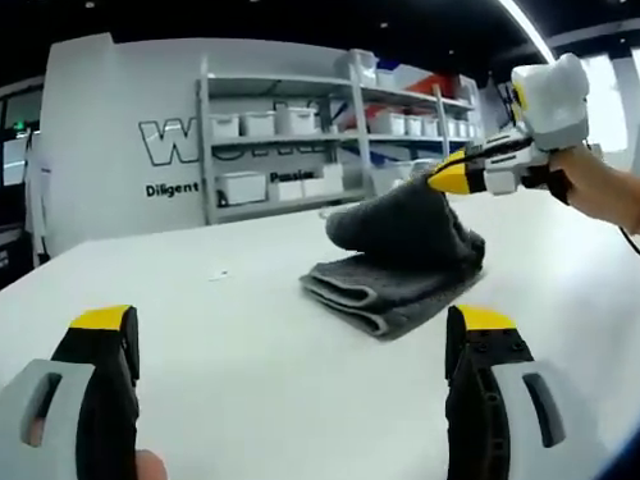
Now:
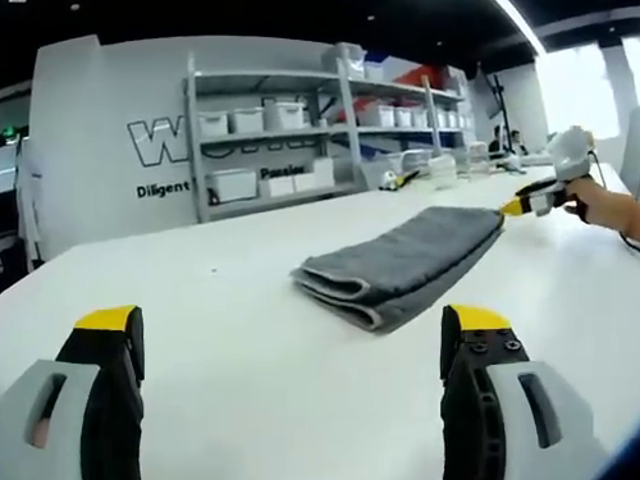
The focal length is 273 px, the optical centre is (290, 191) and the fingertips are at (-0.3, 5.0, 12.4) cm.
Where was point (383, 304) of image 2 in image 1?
[389, 312]
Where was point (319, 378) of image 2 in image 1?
[325, 380]
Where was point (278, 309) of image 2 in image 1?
[284, 312]
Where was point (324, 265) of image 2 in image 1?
[332, 272]
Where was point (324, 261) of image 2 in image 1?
[332, 268]
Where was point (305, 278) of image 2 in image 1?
[313, 284]
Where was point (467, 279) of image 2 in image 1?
[472, 291]
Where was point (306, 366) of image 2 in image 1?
[313, 369]
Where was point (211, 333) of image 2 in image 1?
[219, 333]
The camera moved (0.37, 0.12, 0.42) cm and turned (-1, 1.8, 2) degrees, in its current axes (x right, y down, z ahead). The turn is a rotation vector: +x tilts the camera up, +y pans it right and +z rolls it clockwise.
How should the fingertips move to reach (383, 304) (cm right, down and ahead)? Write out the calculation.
Match in image 1: (389, 312)
Lens distortion: too large to triangulate
Estimated depth: about 21.6 cm
Right of the camera: about 8.2 cm
Down from the camera: about 10.0 cm
From the fingertips = (right, down, depth) - fingertips = (8.2, 10.0, 21.6) - (-0.3, 5.0, 12.4) = (8.5, 5.0, 9.2) cm
If I closed now, would that point be between the fingertips? no
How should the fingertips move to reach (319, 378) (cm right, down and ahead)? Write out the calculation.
Match in image 1: (325, 380)
Lens distortion: too large to triangulate
Estimated depth: about 15.7 cm
Right of the camera: about 2.0 cm
Down from the camera: about 13.1 cm
From the fingertips = (right, down, depth) - fingertips = (2.0, 13.1, 15.7) - (-0.3, 5.0, 12.4) = (2.3, 8.1, 3.3) cm
If I closed now, would that point be between the fingertips? no
